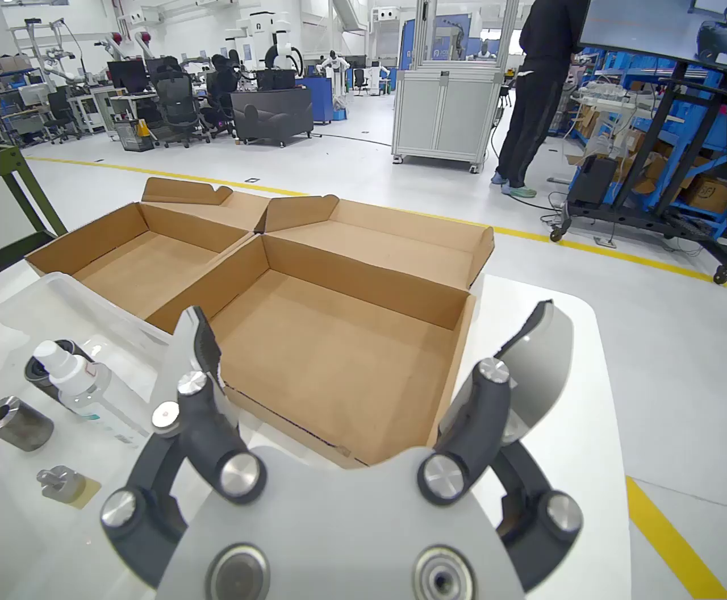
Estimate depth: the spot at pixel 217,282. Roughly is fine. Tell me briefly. The spot at pixel 217,282 sits about 38 centimetres away.
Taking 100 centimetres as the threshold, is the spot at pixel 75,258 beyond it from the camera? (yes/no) no
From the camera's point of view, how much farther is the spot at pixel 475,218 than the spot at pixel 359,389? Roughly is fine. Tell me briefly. Around 170 centimetres deeper.
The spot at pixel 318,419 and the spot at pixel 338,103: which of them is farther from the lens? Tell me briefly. I think the spot at pixel 338,103.
